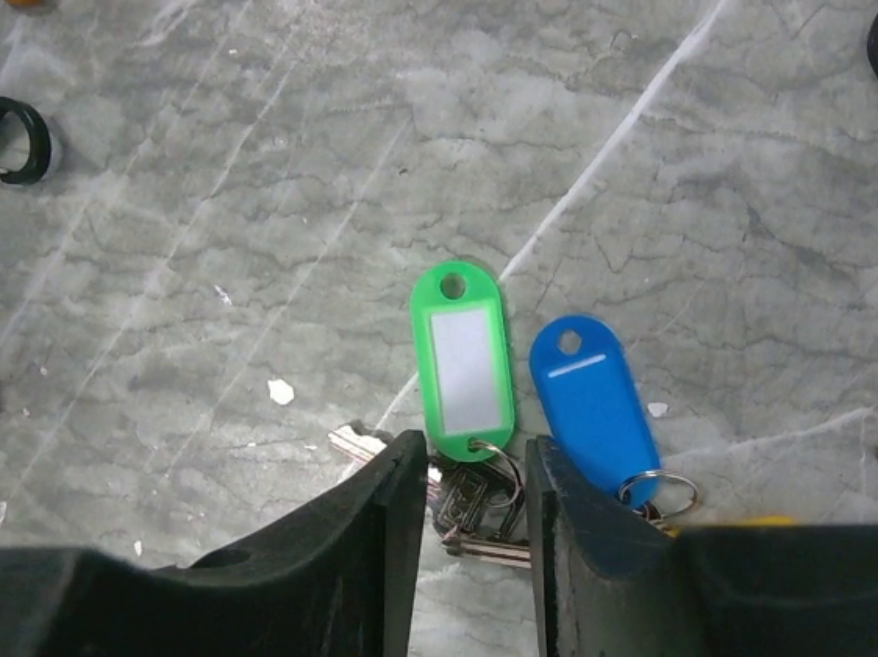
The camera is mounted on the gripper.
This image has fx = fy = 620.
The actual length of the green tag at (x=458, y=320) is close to 0.049 metres.
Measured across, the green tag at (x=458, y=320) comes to 0.022 metres.
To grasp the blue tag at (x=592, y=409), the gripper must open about 0.022 metres.
